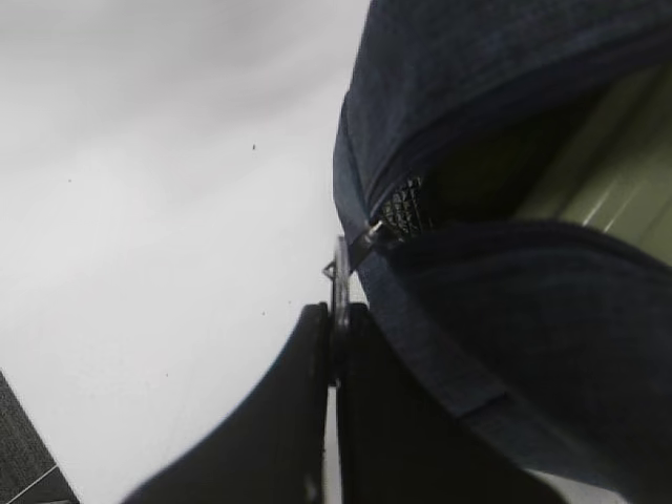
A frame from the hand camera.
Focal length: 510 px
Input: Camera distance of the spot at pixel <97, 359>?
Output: It's 0.220 m away.
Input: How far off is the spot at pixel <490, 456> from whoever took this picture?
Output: Maybe 0.065 m.
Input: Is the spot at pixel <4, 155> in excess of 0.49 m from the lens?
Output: No.
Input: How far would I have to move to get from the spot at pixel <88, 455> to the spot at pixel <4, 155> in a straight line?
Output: roughly 0.158 m
